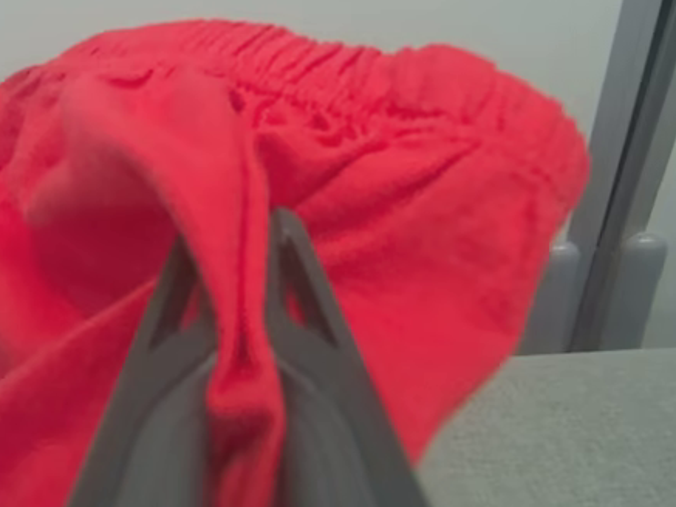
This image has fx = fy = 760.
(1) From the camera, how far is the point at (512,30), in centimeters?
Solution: About 53.9 cm.
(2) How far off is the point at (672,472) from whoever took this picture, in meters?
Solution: About 0.362 m.
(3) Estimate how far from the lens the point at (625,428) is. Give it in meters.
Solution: About 0.385 m.
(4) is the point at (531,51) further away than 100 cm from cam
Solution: No.
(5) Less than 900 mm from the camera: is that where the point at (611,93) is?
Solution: Yes.
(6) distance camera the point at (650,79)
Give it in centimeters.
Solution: About 58.8 cm.
